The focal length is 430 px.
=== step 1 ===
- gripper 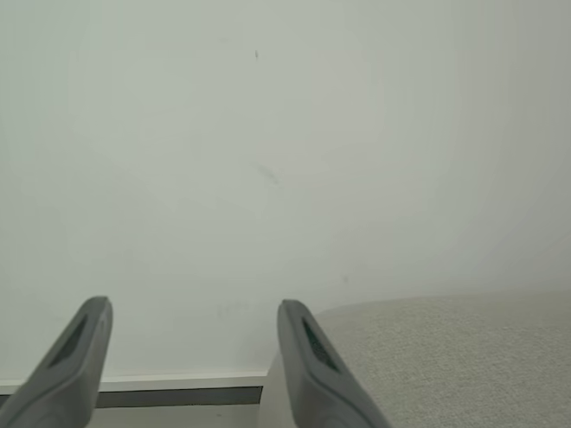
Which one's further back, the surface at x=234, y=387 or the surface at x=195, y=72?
The surface at x=234, y=387
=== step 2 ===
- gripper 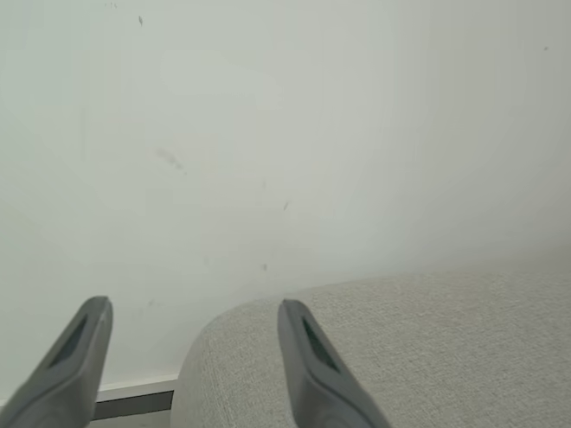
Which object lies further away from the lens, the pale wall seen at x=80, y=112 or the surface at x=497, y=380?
The pale wall seen at x=80, y=112
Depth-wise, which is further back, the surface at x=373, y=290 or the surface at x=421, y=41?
The surface at x=421, y=41
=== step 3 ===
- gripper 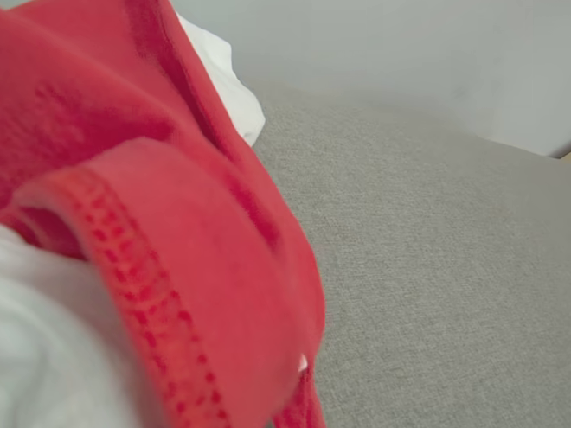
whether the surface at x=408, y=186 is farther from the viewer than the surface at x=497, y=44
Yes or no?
No
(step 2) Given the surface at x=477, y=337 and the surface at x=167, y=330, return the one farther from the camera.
The surface at x=167, y=330
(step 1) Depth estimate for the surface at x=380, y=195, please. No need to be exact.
27 inches
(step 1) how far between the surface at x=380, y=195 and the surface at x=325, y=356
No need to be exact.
24 inches
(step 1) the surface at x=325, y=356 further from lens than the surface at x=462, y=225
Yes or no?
No
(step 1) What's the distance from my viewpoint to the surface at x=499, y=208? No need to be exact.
29 inches
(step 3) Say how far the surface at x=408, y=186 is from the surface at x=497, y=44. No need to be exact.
18 inches
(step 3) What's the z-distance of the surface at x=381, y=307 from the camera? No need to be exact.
8 inches
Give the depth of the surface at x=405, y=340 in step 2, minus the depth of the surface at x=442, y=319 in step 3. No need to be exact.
4 inches
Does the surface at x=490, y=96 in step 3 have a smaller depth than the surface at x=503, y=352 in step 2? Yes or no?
No
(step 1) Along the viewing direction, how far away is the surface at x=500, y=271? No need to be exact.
30 inches
